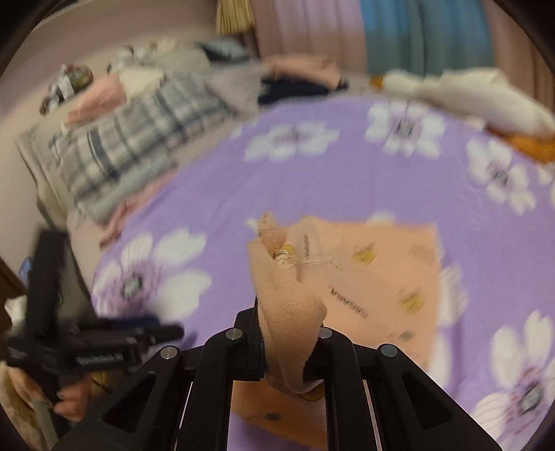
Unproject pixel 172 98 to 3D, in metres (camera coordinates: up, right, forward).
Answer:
(0.527, -0.390, 0.609)

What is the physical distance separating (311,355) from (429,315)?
16.4 cm

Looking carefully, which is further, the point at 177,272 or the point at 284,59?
the point at 284,59

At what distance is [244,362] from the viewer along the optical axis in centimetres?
6.9

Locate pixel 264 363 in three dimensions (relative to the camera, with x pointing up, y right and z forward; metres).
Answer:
(-0.049, -0.005, 0.073)

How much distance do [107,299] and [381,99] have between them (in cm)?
79.9

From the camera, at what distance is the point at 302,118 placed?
0.604 m

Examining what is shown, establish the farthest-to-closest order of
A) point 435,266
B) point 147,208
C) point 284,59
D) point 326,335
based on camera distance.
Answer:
point 284,59 > point 147,208 > point 435,266 > point 326,335

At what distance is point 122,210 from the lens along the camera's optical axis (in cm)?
36.1

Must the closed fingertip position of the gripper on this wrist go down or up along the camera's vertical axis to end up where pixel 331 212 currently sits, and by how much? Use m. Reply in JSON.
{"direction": "up", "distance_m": 0.074}

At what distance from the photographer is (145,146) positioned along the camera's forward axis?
0.559 meters

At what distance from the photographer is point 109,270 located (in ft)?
0.963

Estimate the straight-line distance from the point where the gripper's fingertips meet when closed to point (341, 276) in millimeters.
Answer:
105

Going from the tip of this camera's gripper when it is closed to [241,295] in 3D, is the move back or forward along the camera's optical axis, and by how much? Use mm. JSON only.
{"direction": "forward", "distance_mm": 105}

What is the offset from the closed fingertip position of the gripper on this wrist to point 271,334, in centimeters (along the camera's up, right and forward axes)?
(-0.1, -0.3, -5.2)

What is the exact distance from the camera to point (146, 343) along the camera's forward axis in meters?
0.137

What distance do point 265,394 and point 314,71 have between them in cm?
80.2

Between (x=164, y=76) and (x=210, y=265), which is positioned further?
(x=164, y=76)

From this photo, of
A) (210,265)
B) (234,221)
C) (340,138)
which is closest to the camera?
(210,265)

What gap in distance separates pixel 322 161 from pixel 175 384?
1.420 ft

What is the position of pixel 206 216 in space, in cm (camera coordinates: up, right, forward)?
(3.8, -12.1, 35.2)

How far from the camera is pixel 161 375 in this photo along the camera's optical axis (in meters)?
0.053

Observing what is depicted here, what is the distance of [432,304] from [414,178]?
0.843 ft

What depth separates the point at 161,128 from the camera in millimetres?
586

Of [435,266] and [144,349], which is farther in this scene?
[435,266]

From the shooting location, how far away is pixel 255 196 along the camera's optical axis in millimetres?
364

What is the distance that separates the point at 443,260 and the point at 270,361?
9.62 inches
